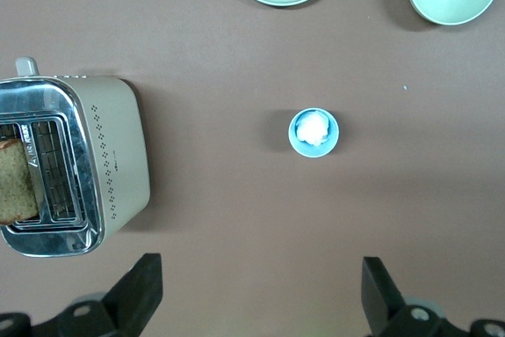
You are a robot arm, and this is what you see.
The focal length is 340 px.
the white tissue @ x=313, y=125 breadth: 2 in
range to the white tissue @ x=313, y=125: 22 in
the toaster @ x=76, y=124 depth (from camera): 17 in
